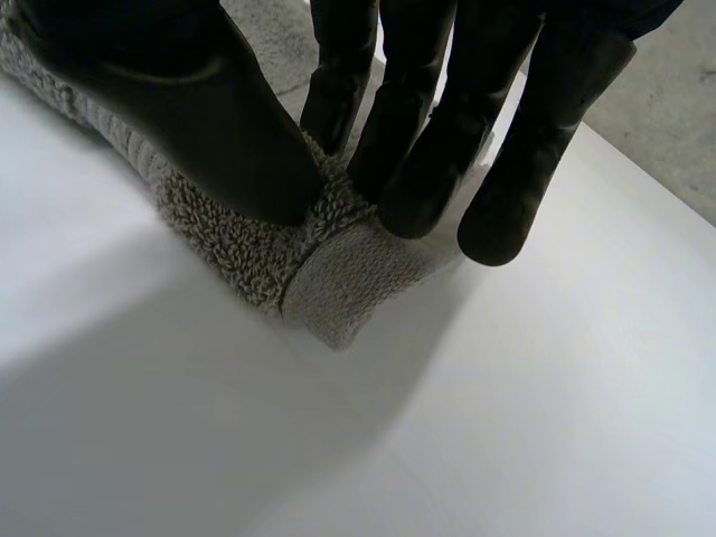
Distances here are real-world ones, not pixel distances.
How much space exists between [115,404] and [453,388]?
0.172 m

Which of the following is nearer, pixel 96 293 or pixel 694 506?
pixel 96 293

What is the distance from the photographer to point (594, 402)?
0.290 metres

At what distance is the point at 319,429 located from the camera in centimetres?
20.9

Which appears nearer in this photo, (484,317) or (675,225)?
(484,317)

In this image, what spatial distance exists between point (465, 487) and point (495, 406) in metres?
0.052

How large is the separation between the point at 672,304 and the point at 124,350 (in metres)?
0.424

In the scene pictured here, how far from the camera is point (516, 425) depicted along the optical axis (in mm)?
258

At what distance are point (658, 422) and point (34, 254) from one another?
38.8cm

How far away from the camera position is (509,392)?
0.269 meters

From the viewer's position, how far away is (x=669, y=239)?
442 mm

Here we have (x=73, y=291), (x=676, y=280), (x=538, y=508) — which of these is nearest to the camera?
(x=73, y=291)

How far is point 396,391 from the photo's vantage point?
23.7 cm

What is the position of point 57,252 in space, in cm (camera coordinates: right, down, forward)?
(-13.4, -0.6, 19.7)

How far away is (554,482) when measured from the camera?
24.9 cm

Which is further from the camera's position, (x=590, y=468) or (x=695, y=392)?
(x=695, y=392)

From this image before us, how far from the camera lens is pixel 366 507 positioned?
0.202m

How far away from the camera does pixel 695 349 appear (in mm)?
361

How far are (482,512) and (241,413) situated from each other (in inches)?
5.25

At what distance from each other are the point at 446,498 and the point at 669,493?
166 mm

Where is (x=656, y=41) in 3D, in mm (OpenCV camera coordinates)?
(324, -239, 468)

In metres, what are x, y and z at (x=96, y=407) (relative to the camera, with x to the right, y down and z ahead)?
(-0.104, 0.058, 0.177)

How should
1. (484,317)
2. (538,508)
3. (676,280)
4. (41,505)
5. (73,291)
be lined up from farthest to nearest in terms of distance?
1. (676,280)
2. (484,317)
3. (538,508)
4. (73,291)
5. (41,505)
